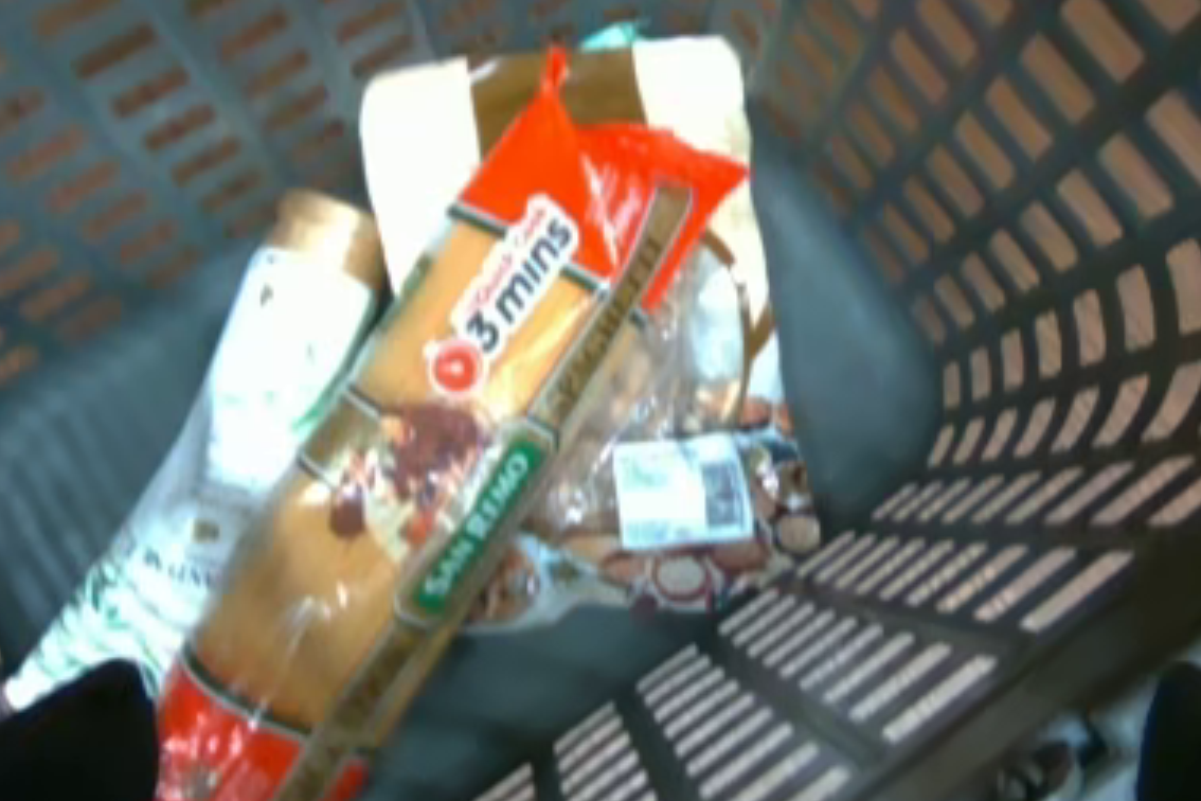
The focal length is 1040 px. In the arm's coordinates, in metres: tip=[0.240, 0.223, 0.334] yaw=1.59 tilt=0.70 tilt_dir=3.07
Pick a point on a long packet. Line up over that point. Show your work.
Long packet: at (370, 557)
Going straight down, the gripper lands at: (570, 632)
Error right in the image ≈ -0.069 m
Error up in the image ≈ 0.024 m
Image right, in the arm's axes = (cos(yaw), sin(yaw)) = (cos(1.59), sin(1.59)) = (-0.019, 1.000)
Image up, in the arm's axes = (-sin(yaw), cos(yaw)) = (-1.000, -0.019)
Move = error right · image right + error up · image up = -0.069 · (-0.019, 1.000) + 0.024 · (-1.000, -0.019) = (-0.023, -0.069) m
Target = tip + move = (0.240, 0.223) + (-0.023, -0.069) = (0.217, 0.154) m
Distance to move = √((-0.023)² + (-0.069)²) = 0.073 m
Lined up already (within 0.02 m)? 0.073 ≥ 0.02, so no
